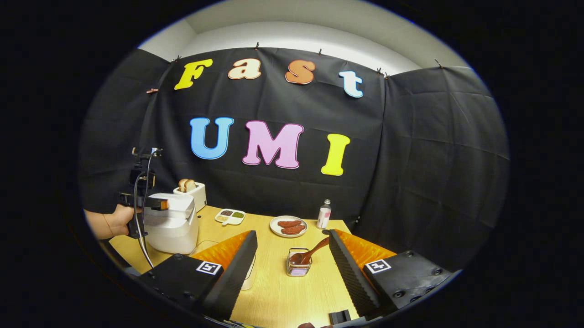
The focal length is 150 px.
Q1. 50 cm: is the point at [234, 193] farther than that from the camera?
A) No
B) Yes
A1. B

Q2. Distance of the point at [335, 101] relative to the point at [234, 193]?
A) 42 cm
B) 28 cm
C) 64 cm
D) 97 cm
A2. D

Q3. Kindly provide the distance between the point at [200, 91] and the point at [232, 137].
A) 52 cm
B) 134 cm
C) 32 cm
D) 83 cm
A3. A

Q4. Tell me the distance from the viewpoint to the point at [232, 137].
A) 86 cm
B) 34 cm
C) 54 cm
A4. A

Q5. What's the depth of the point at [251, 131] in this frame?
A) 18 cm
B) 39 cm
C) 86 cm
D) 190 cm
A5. C

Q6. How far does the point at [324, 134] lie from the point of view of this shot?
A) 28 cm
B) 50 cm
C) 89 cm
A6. C

